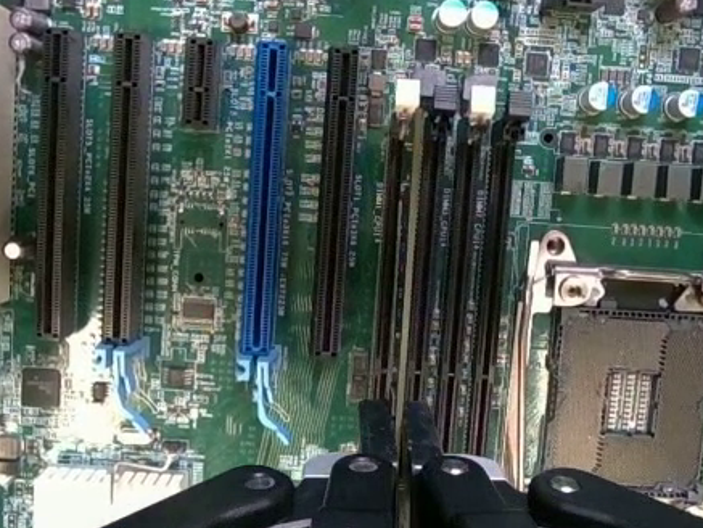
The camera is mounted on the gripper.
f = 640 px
Q: what is distance of pixel (264, 517) to the camera
A: 94 mm
Q: I need to know: is pixel (124, 440) over 100 mm from the camera? Answer yes or no.
A: yes
Q: What's the camera's distance to pixel (633, 232)?
A: 192 mm
Q: How far away from the viewer does pixel (10, 78) sit?
A: 177 mm
Q: I want to know how far pixel (118, 506) is from the camera.
A: 191 mm
Q: How far away from the viewer does pixel (367, 348) sit?
A: 194 mm
